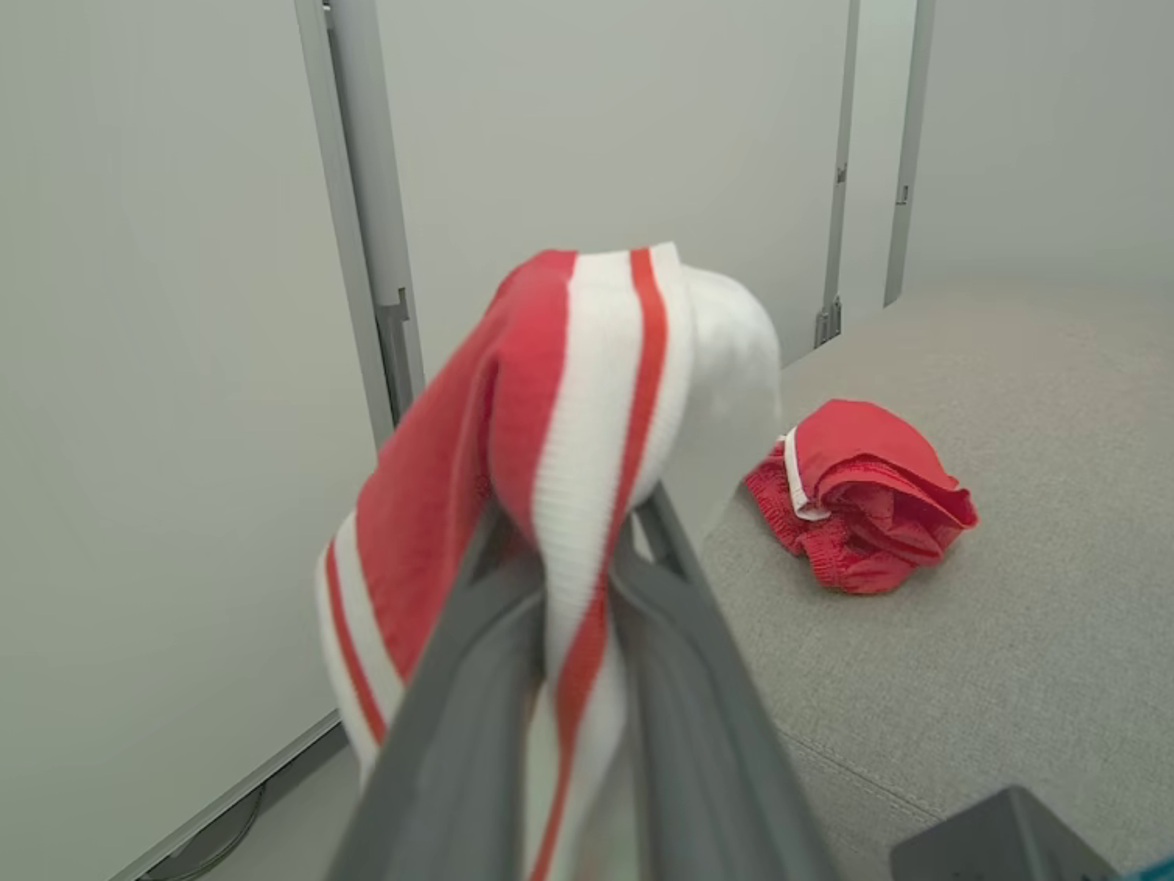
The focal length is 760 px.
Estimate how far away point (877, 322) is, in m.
1.064
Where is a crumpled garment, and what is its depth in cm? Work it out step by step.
Position in the image: (861, 497)
Edge pixels: (801, 557), (923, 436)
Span in pixels = √((923 − 801)² + (557 − 436)²) = 172 px
True span ≈ 11.9 cm
Depth = focal length × true span ÷ span in pixels = 760 × 11.9 ÷ 172 = 52.6 cm
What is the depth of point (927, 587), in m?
0.502
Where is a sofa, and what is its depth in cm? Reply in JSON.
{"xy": [1129, 531], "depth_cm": 54.4}
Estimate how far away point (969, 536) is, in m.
0.547
